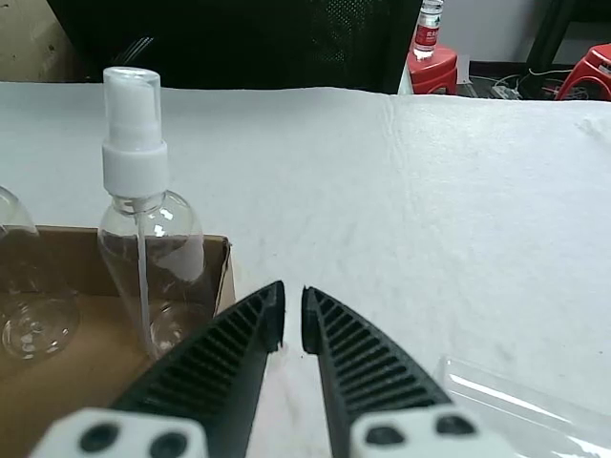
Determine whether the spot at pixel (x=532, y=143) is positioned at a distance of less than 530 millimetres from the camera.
Yes.
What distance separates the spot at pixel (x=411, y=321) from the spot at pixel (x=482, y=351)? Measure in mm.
41 millimetres.
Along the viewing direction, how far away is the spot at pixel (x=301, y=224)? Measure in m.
0.309 metres.
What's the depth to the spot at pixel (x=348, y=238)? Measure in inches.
11.9 inches.
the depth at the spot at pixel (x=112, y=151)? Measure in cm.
14.8 centimetres.
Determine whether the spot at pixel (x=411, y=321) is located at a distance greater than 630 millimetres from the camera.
No.
